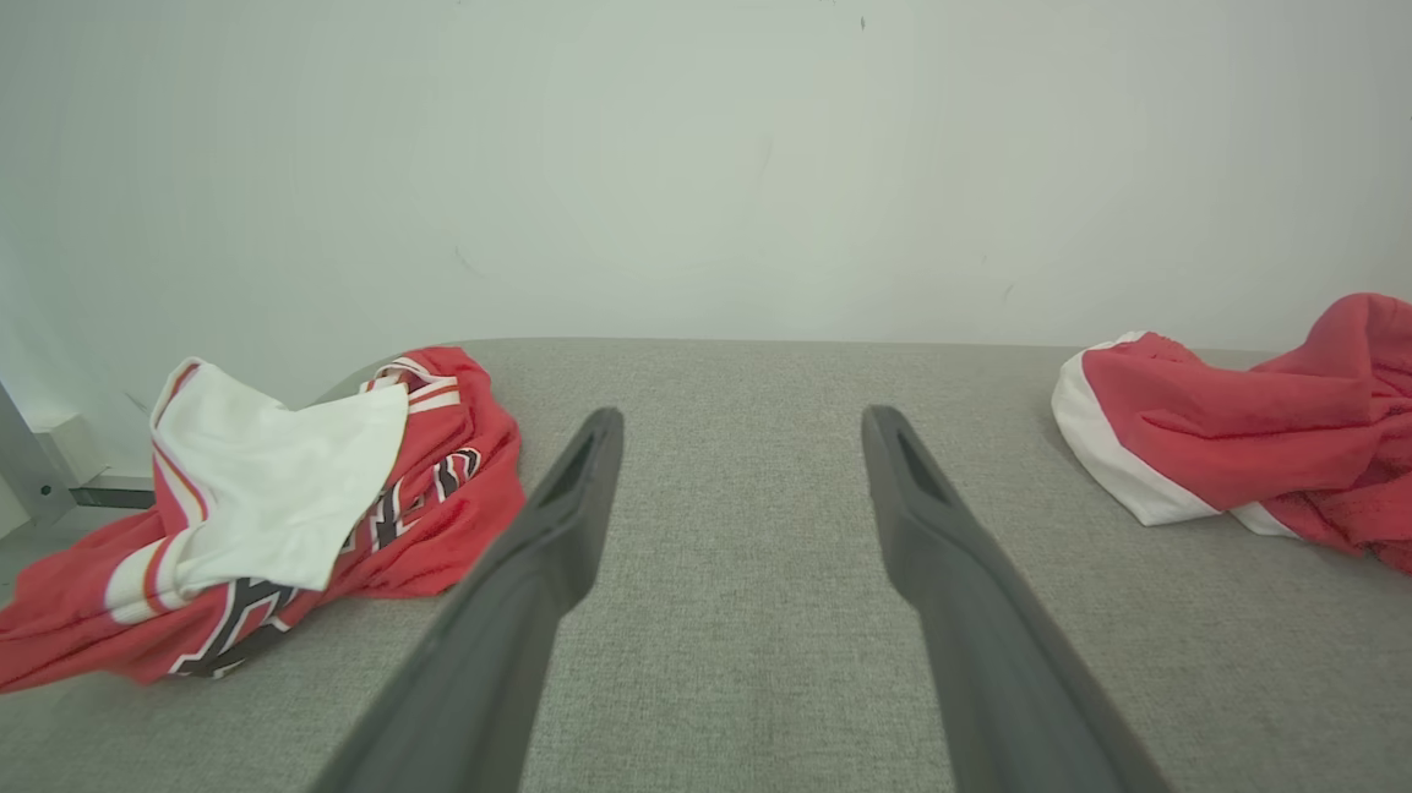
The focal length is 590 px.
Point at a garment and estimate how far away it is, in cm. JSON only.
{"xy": [1341, 442], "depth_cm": 24.2}
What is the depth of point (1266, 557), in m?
0.26
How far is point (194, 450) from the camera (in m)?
0.24
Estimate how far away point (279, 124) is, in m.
0.57
